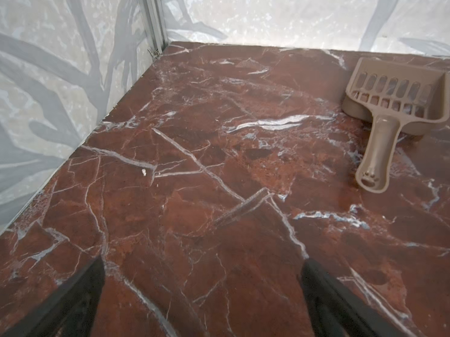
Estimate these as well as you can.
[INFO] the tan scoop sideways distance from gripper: right 24 centimetres
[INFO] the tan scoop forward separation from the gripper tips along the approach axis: 18 centimetres
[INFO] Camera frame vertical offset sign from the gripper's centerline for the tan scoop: up
